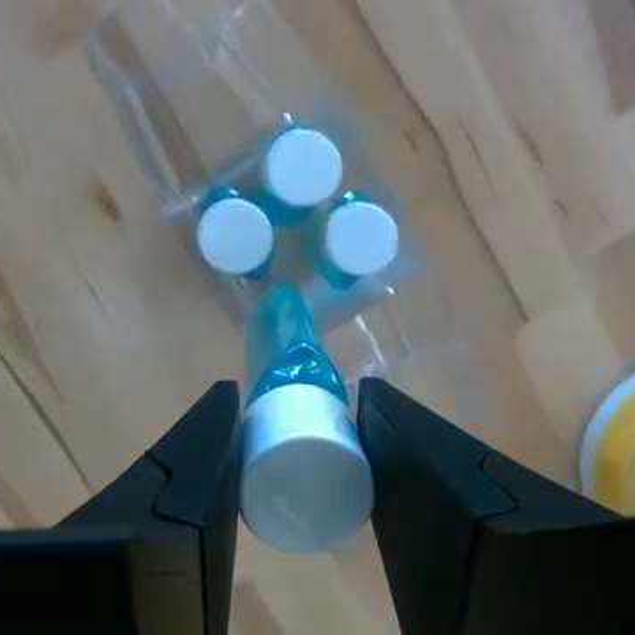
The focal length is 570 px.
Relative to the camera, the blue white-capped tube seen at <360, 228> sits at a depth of 17.5 centimeters.
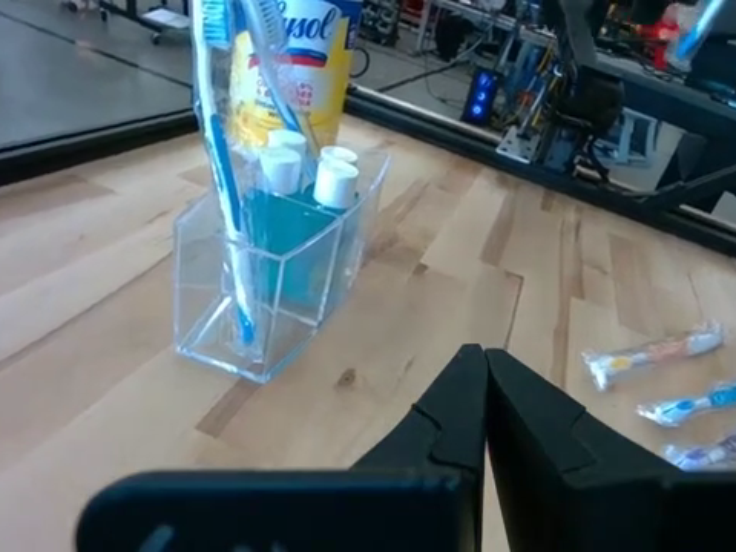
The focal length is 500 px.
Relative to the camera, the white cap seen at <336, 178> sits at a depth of 27.4 centimeters.
